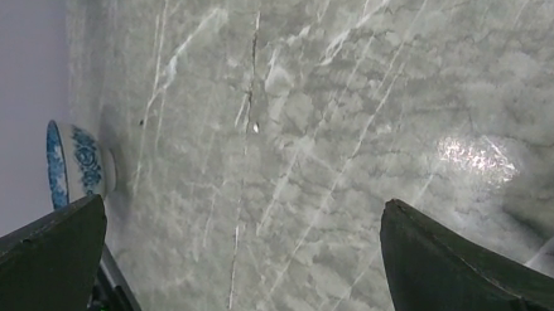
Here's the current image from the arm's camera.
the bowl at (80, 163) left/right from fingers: left 168 mm
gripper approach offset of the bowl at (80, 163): 214 mm
